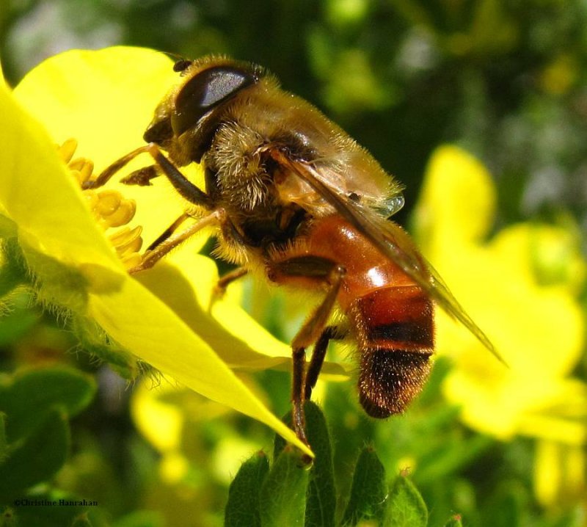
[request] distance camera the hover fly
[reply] 5.6 cm
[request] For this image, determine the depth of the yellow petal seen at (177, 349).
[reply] 4.4 cm
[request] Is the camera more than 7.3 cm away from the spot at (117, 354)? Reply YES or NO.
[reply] NO
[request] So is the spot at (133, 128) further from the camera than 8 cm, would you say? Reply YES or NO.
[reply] NO
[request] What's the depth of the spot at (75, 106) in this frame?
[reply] 6.1 cm
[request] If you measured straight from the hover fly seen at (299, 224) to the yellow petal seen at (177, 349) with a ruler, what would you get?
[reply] 1.3 cm
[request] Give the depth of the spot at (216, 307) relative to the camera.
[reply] 5.8 cm
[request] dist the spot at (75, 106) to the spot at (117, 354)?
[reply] 1.4 cm
